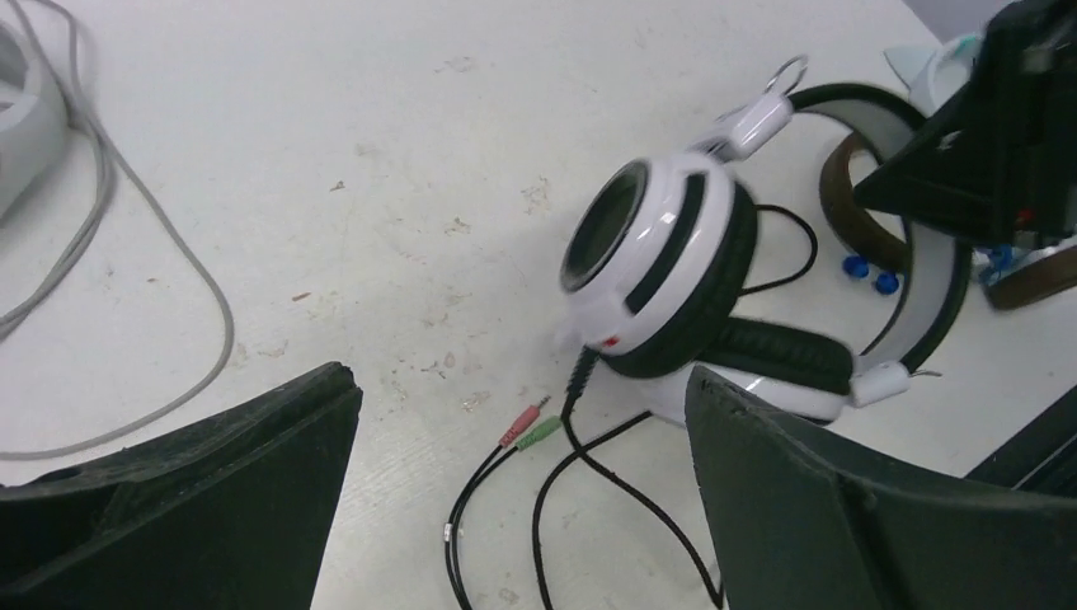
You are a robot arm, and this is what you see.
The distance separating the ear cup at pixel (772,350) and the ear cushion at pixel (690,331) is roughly 4.3 centimeters.
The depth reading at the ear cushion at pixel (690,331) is 21.6 centimeters.
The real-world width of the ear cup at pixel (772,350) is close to 2.3 centimeters.
